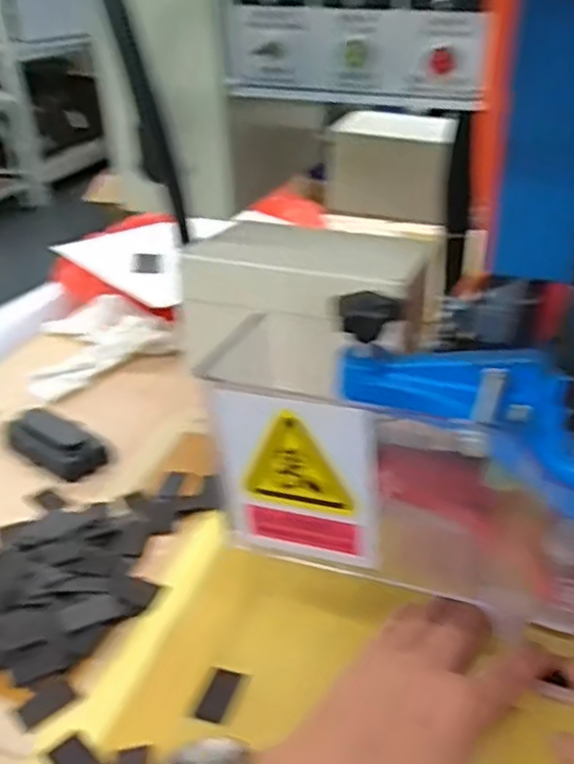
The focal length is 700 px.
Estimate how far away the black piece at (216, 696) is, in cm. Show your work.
Opposite edges: (231, 671), (205, 722)
Physical size ~ 3.5 cm
Size in pixels = sqrt((231 - 205)**2 + (722 - 671)**2) = 57 px
Distance = focal length * physical size / size in pixels = 700 * 3.5 / 57 = 43.0 cm
